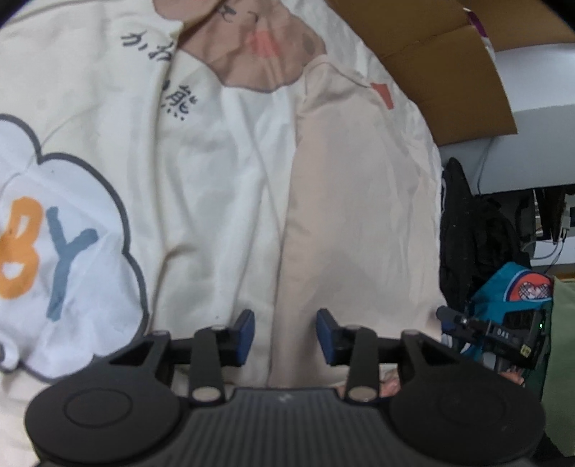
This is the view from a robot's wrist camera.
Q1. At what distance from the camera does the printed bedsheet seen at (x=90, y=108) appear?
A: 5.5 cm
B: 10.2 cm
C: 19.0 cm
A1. B: 10.2 cm

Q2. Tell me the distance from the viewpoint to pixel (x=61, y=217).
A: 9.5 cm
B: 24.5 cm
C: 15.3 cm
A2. A: 9.5 cm

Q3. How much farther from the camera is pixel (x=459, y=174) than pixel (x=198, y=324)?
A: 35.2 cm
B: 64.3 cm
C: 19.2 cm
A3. A: 35.2 cm

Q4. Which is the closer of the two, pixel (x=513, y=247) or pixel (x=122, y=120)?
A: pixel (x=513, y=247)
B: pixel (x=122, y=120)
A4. B: pixel (x=122, y=120)

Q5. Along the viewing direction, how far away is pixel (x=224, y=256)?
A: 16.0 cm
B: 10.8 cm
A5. A: 16.0 cm

